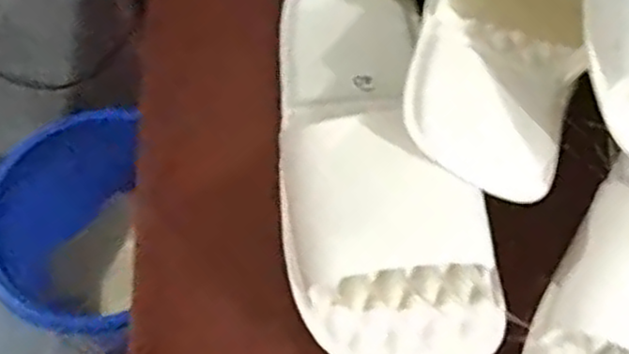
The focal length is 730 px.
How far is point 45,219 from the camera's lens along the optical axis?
3.339 ft

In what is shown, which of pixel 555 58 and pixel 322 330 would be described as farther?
pixel 555 58

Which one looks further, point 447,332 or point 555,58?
point 555,58

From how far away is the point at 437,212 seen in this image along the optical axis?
0.34 m

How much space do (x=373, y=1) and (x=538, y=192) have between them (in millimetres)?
164

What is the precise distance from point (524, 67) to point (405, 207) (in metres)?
0.10

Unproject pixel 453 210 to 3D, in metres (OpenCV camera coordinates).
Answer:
(0.066, 0.016, 0.341)

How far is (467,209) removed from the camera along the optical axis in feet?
1.12

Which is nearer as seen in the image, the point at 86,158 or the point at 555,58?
the point at 555,58

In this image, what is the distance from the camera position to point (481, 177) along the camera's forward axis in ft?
1.03

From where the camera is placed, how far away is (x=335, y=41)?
0.41 meters

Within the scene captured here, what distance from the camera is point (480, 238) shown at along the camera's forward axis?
343mm

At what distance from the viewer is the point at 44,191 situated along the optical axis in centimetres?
100.0

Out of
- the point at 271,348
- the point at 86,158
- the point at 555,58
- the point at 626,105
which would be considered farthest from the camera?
the point at 86,158

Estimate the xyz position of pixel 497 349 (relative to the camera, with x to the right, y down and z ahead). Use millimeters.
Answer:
(84, 79, 335)

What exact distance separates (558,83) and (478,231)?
9.5 centimetres

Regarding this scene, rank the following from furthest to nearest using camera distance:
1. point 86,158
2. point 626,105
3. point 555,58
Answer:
point 86,158 > point 555,58 > point 626,105

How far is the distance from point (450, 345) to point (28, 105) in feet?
3.54

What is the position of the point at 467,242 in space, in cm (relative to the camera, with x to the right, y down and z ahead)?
(7.2, 3.1, 34.2)

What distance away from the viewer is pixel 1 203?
3.244 feet

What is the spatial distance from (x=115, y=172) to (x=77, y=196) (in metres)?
0.06

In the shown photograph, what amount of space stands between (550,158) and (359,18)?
0.14m

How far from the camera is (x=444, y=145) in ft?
1.03
